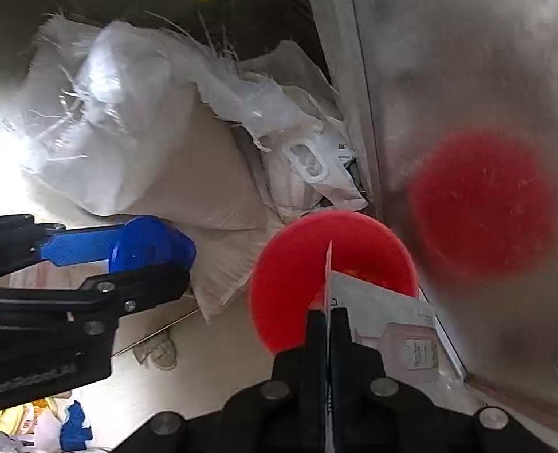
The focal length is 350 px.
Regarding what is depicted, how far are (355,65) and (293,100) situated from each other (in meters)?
0.134

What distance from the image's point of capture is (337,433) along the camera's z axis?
0.068 meters

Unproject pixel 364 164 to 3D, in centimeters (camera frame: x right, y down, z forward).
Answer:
(9.7, -7.2, 38.7)

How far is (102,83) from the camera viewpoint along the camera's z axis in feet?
0.679

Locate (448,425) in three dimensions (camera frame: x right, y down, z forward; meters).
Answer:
(0.038, 0.046, 0.064)

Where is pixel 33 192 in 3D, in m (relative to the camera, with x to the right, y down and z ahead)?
(-0.263, -0.036, 0.302)

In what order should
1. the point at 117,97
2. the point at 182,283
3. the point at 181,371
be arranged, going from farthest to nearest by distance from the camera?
the point at 181,371
the point at 117,97
the point at 182,283

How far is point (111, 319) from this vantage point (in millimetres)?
115

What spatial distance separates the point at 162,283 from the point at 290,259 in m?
0.363

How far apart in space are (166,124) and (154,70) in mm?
73

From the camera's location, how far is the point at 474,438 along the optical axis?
5.8 cm

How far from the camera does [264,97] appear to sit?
1.152 feet

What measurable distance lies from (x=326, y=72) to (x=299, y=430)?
1.244 ft

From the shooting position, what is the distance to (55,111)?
24.0cm

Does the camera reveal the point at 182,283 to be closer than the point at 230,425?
No

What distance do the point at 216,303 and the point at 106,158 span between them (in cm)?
36.3

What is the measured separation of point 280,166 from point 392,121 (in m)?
0.265

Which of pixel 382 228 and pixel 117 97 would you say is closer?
pixel 117 97

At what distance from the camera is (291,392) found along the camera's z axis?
8.0 centimetres

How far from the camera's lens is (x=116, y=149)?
291 millimetres

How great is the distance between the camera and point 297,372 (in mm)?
90

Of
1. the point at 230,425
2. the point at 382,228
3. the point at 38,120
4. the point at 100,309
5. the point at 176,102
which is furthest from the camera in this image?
the point at 382,228

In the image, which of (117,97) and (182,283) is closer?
(182,283)
